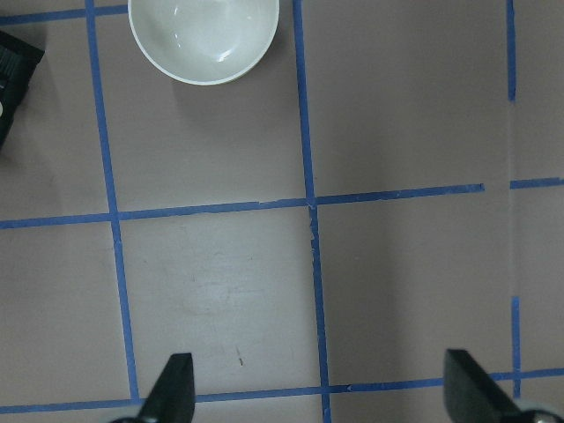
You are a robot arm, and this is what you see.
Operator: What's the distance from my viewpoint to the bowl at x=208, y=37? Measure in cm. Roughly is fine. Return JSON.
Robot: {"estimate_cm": 47}
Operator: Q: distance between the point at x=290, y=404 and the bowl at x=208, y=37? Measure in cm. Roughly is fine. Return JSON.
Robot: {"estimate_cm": 46}
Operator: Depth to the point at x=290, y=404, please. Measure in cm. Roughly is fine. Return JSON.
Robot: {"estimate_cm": 52}
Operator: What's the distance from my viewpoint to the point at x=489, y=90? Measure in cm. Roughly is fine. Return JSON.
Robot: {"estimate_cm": 47}
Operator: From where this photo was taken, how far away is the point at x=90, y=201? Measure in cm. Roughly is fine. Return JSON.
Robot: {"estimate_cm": 49}
